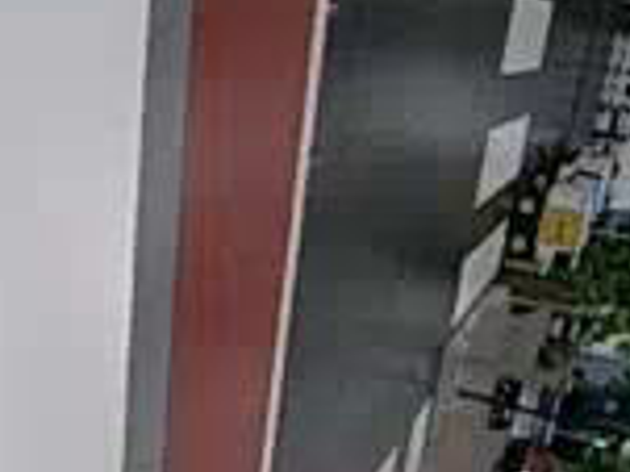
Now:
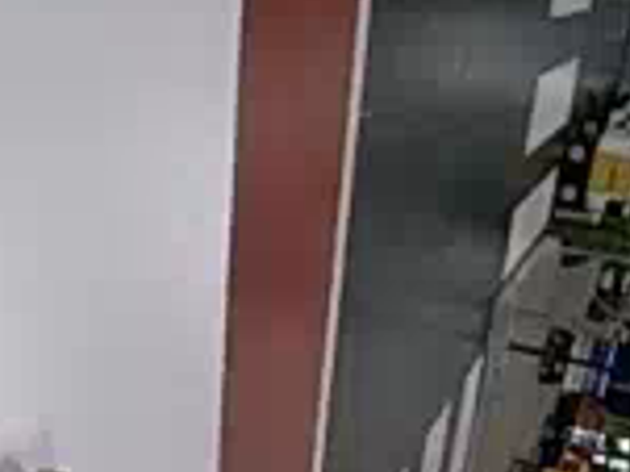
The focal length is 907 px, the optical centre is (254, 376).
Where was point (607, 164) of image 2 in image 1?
[555, 217]
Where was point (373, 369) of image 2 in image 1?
[320, 414]
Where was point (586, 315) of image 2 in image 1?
[534, 363]
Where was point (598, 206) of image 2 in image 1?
[546, 257]
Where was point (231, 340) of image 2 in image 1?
[175, 384]
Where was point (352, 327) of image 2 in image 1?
[299, 373]
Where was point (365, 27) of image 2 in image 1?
[316, 80]
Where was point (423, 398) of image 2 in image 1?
[370, 443]
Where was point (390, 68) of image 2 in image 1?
[340, 121]
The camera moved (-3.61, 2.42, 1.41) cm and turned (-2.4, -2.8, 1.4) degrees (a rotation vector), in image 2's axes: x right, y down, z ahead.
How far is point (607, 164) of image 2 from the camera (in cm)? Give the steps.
In image 1: (555, 217)
Lens distortion: small
Corrected for the turn = (555, 217) rotated by (2.4, 2.8, -1.4) degrees = (603, 166)
Disparity in x = 603 - 607 = -4 px, too small to triangulate
Estimated depth: about 853.4 cm
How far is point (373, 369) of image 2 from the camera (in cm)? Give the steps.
In image 1: (320, 414)
Lens distortion: small
Corrected for the turn = (320, 414) rotated by (2.4, 2.8, -1.4) degrees = (365, 374)
Disparity in x = 365 - 373 = -8 px, too small to triangulate
Estimated depth: about 422.1 cm
